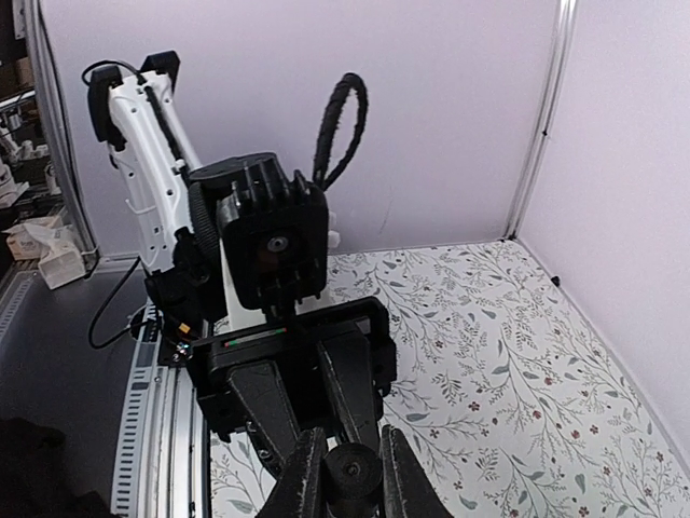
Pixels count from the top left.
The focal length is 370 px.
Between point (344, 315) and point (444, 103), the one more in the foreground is point (344, 315).
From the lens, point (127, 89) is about 276 millimeters away.
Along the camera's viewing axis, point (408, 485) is 64 millimeters out.
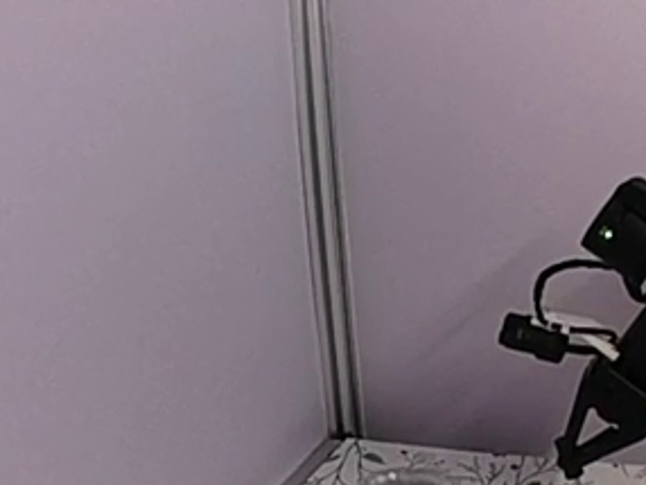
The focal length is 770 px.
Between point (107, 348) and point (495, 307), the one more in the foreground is point (107, 348).
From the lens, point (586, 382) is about 553 millimeters away.
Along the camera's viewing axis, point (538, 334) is 574 millimeters out.
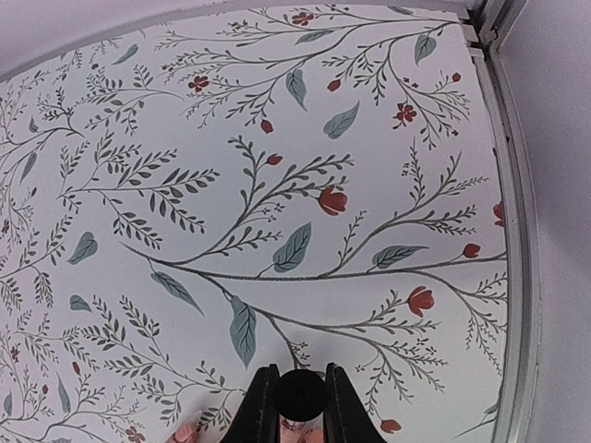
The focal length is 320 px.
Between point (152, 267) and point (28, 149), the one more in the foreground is point (152, 267).
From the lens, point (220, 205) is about 182 millimeters away.
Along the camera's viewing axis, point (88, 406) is 163 millimeters out.
